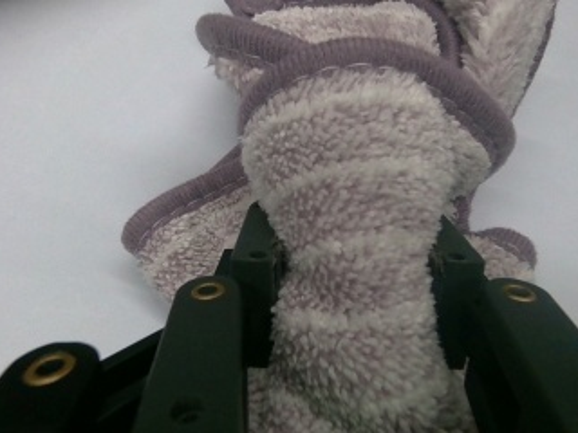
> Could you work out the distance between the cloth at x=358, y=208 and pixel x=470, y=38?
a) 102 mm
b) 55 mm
b
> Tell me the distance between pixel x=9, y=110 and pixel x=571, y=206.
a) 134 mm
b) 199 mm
b
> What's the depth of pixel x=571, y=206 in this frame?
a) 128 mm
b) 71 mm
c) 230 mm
a
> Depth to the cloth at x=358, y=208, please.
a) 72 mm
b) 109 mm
a
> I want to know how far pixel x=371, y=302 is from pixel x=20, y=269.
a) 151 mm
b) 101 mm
b
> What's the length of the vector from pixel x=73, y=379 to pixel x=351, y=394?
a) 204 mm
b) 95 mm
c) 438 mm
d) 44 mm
d
